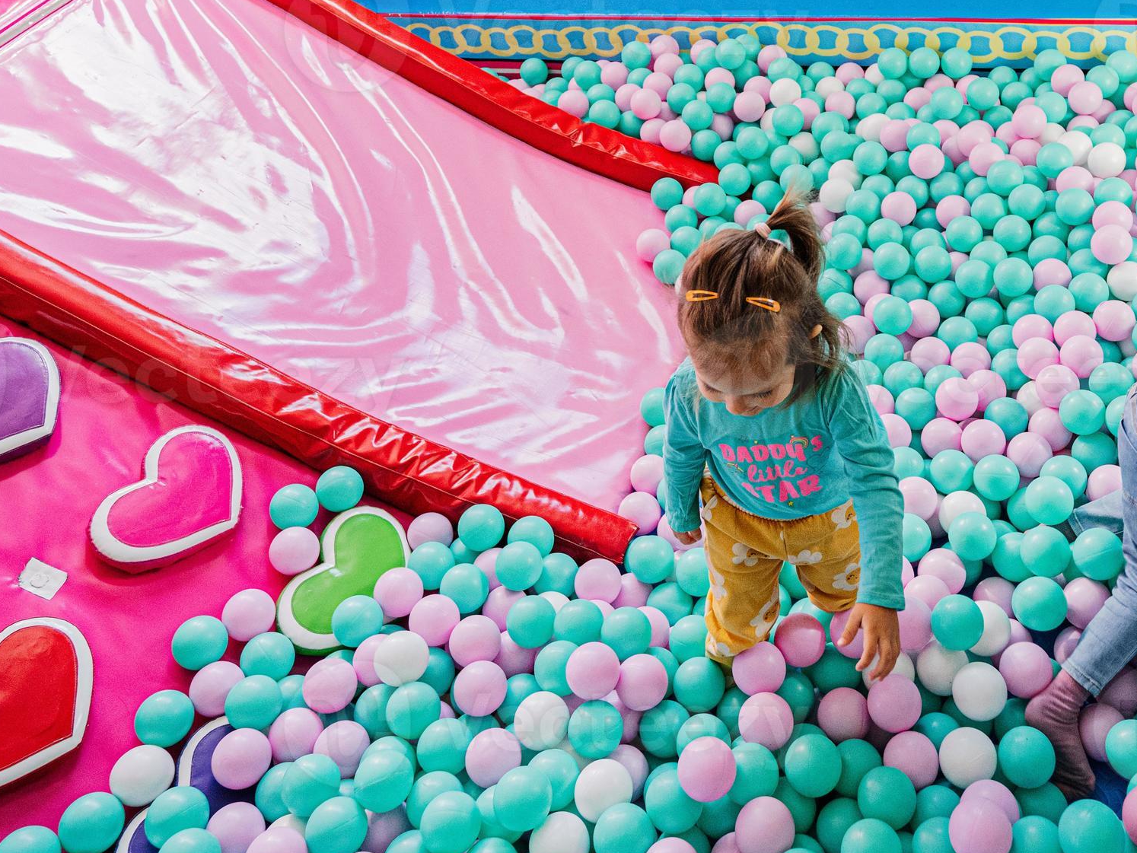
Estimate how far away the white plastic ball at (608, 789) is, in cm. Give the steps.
Endpoints: (595, 759), (595, 821)
Actual size ≈ 8.4 cm
Size in the image = 821 − 759 = 62 px
Focal length ≈ 1090 px
Depth = focal length × actual size / size in the image = 1090 × 8.4 / 62 = 147.7 cm
